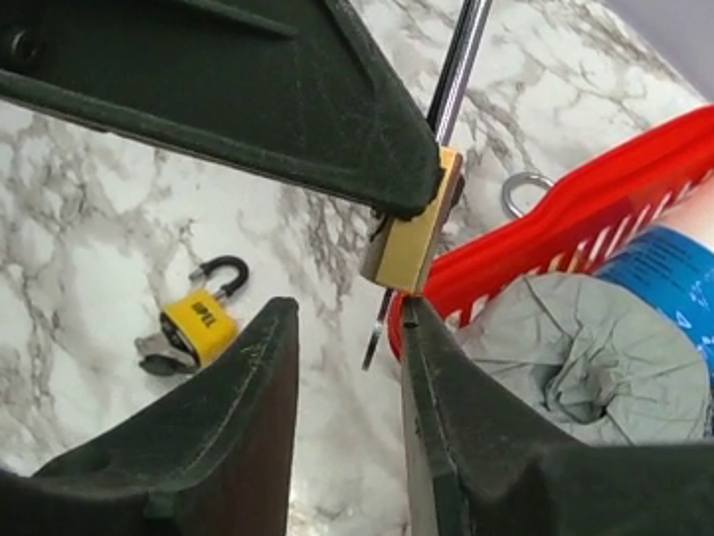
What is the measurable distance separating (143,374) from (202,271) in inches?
3.42

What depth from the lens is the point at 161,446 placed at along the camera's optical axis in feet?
0.270

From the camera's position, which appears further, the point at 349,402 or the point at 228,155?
the point at 349,402

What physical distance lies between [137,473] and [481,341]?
0.929ft

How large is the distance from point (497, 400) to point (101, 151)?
59.8 centimetres

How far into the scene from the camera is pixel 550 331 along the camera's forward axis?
341 mm

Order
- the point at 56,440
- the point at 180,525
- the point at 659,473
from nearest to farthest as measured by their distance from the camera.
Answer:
the point at 659,473, the point at 180,525, the point at 56,440

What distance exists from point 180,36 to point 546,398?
0.256 m

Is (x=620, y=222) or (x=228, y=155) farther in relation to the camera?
(x=620, y=222)

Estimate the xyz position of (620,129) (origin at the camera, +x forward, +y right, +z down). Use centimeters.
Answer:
(69.9, 24.2, -12.7)

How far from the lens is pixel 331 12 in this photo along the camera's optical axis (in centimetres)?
12.6

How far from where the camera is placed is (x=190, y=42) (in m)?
0.130

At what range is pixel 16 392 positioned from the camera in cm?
53.4

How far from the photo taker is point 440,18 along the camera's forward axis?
0.748 meters

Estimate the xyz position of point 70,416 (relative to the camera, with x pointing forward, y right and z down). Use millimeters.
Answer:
(530, -191, 98)

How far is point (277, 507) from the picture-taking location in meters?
0.119

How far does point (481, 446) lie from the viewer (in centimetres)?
8.0

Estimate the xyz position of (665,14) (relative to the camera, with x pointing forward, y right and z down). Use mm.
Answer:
(735, 303, -248)

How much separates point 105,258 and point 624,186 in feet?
1.270

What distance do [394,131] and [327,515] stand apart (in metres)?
0.427

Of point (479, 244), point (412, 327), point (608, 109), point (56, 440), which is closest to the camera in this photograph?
point (412, 327)

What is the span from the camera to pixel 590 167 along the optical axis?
363mm

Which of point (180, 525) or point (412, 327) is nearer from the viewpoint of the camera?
point (180, 525)
